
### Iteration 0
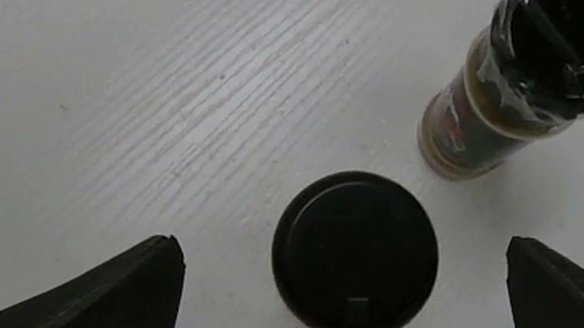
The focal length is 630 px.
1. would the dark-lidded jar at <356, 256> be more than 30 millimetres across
Yes

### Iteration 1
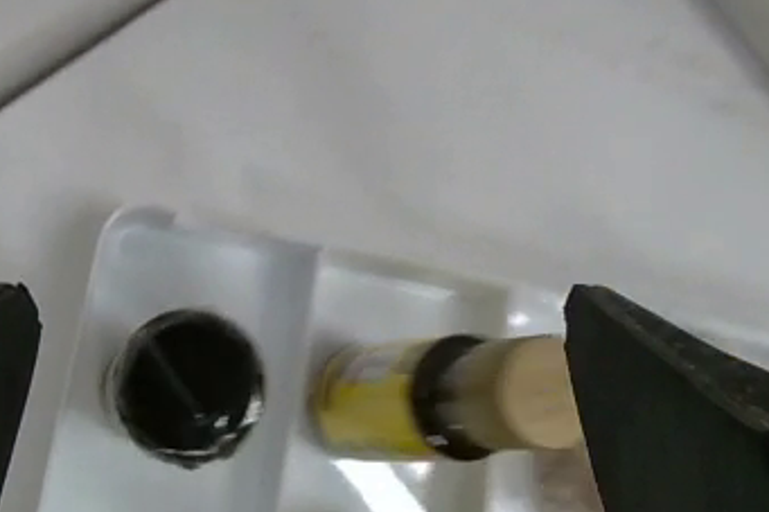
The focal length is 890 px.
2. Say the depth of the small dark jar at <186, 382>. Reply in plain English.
The z-distance from the camera to the small dark jar at <186, 382> is 247 millimetres.
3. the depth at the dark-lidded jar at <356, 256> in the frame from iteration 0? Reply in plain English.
Measured from the camera, the dark-lidded jar at <356, 256> in the frame from iteration 0 is 149 millimetres away.
